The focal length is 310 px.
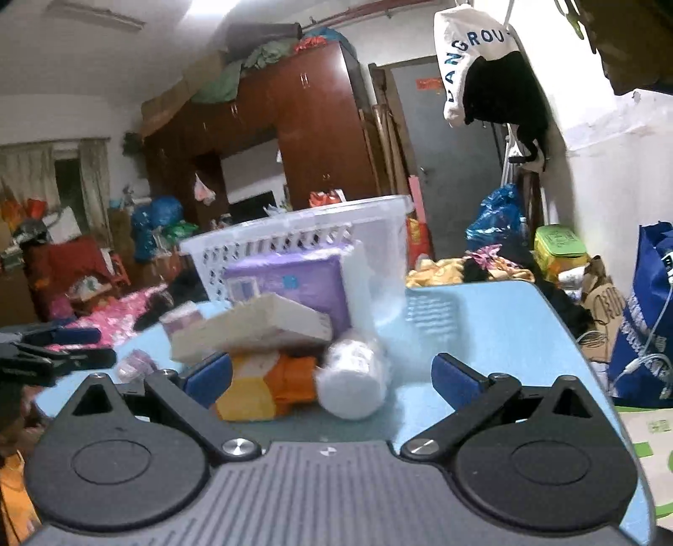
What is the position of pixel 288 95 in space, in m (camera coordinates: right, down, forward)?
(-0.391, -1.602, 2.372)

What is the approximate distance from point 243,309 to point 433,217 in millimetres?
2629

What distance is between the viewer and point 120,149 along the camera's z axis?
3.092m

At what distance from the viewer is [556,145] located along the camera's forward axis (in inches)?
37.30

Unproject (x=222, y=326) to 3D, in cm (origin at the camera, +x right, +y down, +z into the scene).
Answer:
(-7.7, 3.2, 20.6)

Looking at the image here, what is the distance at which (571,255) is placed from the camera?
840mm

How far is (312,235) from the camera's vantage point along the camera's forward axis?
29.4cm

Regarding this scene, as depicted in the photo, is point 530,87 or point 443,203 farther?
point 443,203

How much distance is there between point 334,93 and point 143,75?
262.0cm

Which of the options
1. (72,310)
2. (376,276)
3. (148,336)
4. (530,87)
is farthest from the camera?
(72,310)

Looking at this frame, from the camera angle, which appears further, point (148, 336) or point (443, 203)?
point (443, 203)

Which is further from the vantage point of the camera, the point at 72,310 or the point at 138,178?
the point at 138,178

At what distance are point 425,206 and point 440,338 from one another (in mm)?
2510

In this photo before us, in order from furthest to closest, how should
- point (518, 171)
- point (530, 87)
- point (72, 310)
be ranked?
1. point (72, 310)
2. point (518, 171)
3. point (530, 87)

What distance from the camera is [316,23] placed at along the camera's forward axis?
7.845 feet

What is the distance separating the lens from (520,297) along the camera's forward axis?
0.318 m

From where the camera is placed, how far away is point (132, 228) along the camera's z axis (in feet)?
9.825

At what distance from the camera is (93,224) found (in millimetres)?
2801

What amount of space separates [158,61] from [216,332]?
159.38 inches

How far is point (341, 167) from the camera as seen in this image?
2443 mm

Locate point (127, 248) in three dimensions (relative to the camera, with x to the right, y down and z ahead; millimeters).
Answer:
(-2395, -367, 3059)

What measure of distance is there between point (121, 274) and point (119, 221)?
2.035 feet

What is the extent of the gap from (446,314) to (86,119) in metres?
4.408
